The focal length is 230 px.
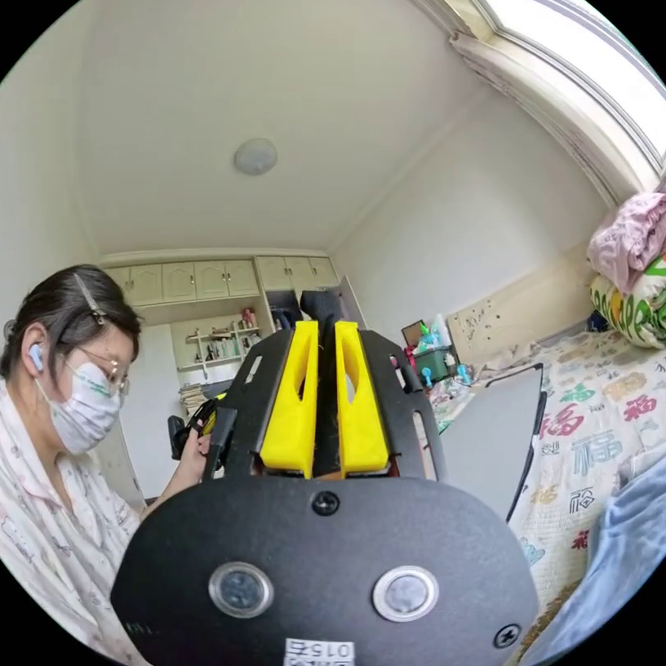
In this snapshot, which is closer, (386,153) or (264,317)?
(386,153)

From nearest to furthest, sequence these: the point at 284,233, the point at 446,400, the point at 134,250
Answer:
the point at 446,400
the point at 134,250
the point at 284,233

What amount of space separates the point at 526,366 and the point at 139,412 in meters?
7.30

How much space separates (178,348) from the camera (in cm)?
515.3

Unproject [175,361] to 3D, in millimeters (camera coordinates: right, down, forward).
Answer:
(-3981, 761, 5009)

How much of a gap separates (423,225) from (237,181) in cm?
415.7

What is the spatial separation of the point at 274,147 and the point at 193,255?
3.30m

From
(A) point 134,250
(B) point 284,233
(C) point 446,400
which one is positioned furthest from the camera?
(B) point 284,233

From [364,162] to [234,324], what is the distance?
209.99 inches

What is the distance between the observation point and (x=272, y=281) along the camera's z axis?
6.04 m

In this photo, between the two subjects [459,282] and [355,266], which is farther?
[355,266]

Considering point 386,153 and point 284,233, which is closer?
point 386,153

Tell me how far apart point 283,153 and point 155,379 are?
18.631ft

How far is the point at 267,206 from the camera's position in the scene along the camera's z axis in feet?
15.58

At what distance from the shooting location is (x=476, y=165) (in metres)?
3.45

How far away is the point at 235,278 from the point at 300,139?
3.71 meters

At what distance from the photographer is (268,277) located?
6.03 m

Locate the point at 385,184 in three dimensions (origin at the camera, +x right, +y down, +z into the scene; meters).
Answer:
(1.398, -3.838, 5.151)

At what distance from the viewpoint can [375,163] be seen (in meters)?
4.43

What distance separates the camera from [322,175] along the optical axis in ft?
14.36

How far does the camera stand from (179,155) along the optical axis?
266.7cm

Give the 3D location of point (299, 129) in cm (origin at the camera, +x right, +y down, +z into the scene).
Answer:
(-57.5, -363.7, 312.3)

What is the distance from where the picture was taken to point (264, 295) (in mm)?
5807
